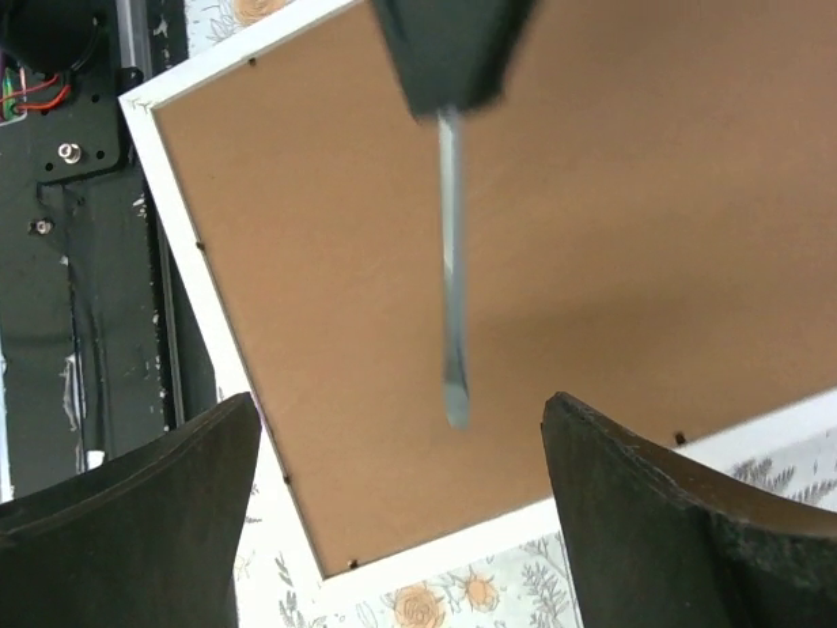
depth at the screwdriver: 0.114 meters
